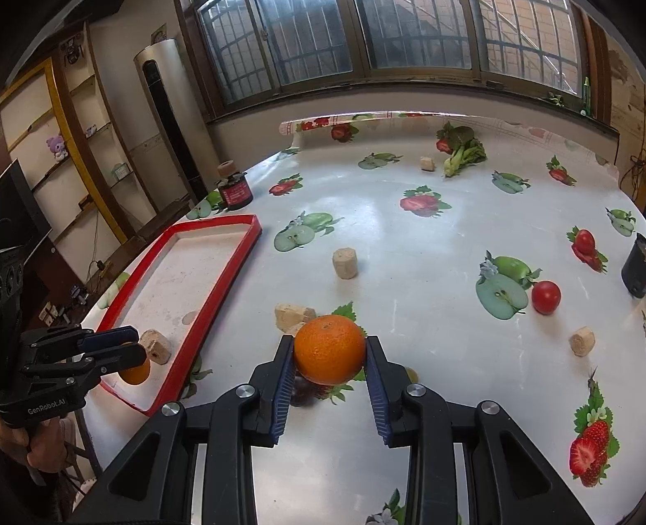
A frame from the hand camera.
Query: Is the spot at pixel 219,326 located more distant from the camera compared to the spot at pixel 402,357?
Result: Yes.
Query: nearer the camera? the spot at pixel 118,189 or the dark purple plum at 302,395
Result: The dark purple plum at 302,395.
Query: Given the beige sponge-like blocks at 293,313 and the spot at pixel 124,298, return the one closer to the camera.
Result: The beige sponge-like blocks at 293,313.
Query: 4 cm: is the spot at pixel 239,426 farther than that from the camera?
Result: Yes.
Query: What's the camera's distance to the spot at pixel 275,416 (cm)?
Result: 7.0 cm.
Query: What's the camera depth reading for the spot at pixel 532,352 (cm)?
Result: 15.4 cm.
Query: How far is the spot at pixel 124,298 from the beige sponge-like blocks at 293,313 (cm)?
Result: 30.9 cm.
